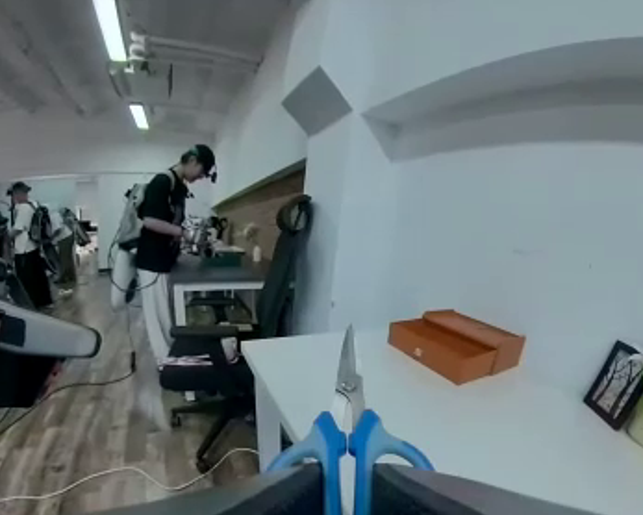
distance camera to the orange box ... 27.7 inches
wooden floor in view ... yes
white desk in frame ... yes
